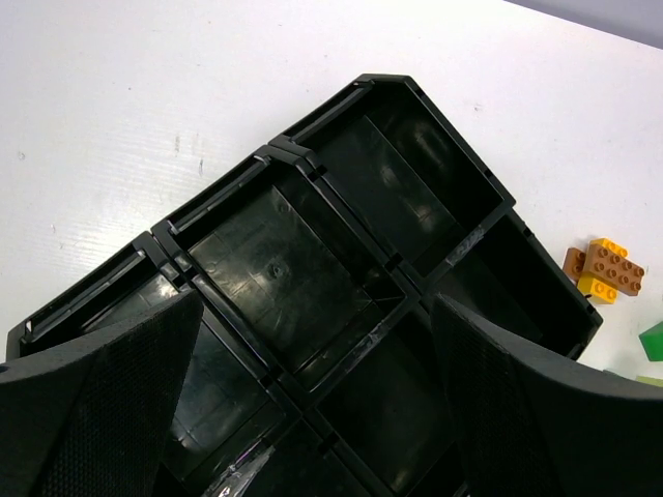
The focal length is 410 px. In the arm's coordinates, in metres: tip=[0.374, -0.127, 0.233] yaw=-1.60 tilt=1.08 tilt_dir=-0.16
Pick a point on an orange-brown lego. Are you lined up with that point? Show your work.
Orange-brown lego: pixel (604, 264)
Spot straight below the gripper: (265, 314)
Gap right in the image ≈ 0.337 m
Gap up in the image ≈ 0.055 m
Image right, in the arm's axes = (cos(yaw), sin(yaw)) = (cos(-1.60), sin(-1.60)) = (-0.029, -1.000)
Image up, in the arm's axes = (-sin(yaw), cos(yaw)) = (1.000, -0.029)
Move = gap right * image right + gap up * image up = 0.337 * (-0.029, -1.000) + 0.055 * (1.000, -0.029) = (0.045, -0.339) m
Target = tip + move = (0.374, -0.127) + (0.045, -0.339) = (0.419, -0.466) m
Distance to move = sqrt(0.045^2 + (-0.339)^2) = 0.342 m
Lined up (within 0.02 m)? 0.342 >= 0.02, so no
